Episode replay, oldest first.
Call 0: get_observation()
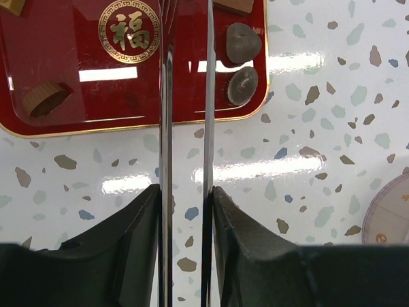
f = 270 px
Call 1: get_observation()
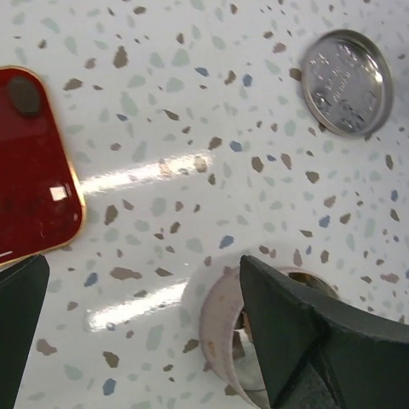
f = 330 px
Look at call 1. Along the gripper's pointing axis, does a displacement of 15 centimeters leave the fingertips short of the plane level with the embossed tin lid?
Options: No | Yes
Yes

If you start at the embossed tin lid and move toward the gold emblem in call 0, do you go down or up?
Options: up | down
up

